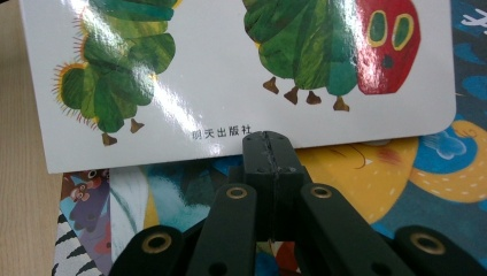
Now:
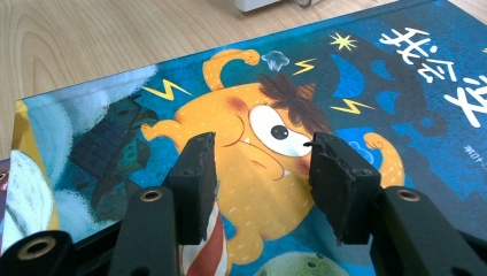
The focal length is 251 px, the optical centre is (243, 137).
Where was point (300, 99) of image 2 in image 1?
hidden
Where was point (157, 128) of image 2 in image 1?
hidden
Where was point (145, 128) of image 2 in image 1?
hidden
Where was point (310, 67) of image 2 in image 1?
hidden
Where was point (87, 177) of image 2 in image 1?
[175, 165]
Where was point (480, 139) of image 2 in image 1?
out of view
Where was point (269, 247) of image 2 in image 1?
hidden
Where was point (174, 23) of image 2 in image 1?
hidden
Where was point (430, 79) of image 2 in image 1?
out of view
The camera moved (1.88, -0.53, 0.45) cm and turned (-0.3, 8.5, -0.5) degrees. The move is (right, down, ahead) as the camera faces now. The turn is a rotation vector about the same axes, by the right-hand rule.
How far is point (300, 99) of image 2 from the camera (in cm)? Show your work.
Same point in image 1: hidden, so can't triangulate
Depth ≈ 13.3 cm
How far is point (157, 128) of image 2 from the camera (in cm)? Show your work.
Same point in image 1: hidden, so can't triangulate
Depth ≈ 12.4 cm
